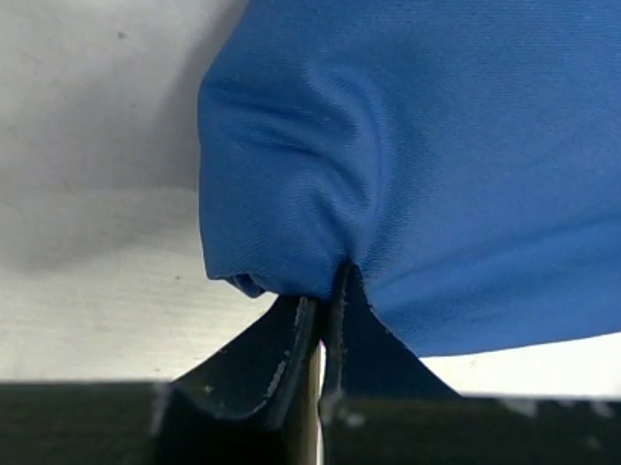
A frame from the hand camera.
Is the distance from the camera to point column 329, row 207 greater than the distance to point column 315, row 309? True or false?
true
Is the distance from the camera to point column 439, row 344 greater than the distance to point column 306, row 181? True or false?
true
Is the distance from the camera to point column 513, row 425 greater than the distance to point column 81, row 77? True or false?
false
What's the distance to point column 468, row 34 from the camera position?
About 0.145 m.
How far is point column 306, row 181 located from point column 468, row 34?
It's about 0.055 m.
